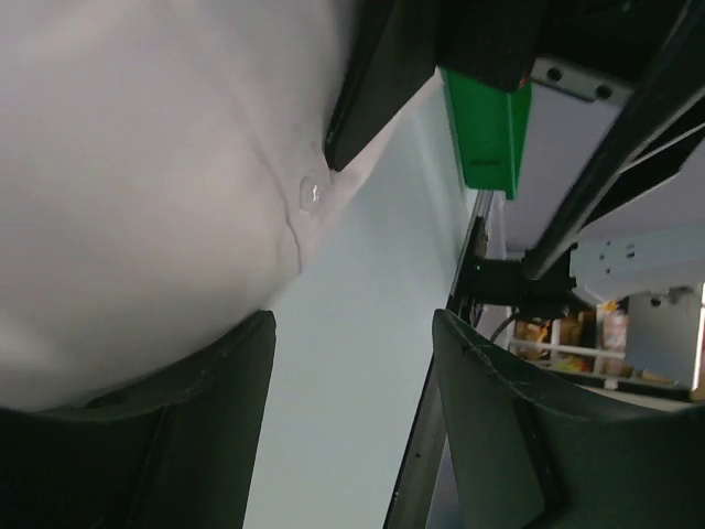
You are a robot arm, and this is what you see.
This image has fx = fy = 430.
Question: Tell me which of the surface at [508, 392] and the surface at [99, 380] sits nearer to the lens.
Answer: surface at [508, 392]

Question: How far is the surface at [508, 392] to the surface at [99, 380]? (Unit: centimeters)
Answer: 10.6

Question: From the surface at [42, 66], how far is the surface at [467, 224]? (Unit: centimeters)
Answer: 53.5

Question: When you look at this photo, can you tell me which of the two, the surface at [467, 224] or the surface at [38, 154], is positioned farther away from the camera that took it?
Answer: surface at [467, 224]

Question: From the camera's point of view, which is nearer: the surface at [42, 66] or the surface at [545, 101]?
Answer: surface at [42, 66]

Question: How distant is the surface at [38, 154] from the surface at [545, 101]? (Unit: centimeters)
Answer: 73.3

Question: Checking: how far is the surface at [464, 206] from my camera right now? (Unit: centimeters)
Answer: 56.1

